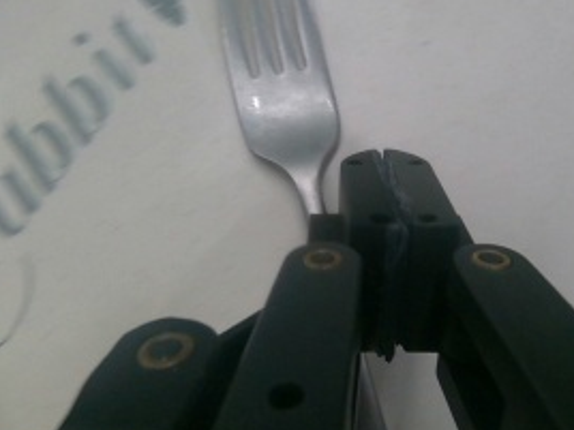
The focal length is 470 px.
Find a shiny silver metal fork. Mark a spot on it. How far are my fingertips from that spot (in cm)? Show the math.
Where the fingertips would meet: at (369, 215), depth ≈ 10.8 cm
Shiny silver metal fork: at (279, 84), depth ≈ 11.5 cm
Ahead = object depth - fingertip depth = 11.5 - 10.8 = 0.7 cm
Right of the fingertips ≈ -2.2 cm
Down from the fingertips ≈ -3.3 cm
Total distance = √(ahead² + right² + down²) = √(0.7² + (-2.2)² + (-3.3)²) = 4.0 cm
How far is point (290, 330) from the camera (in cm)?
6.3
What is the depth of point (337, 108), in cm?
11.6
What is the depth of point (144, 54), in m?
0.113
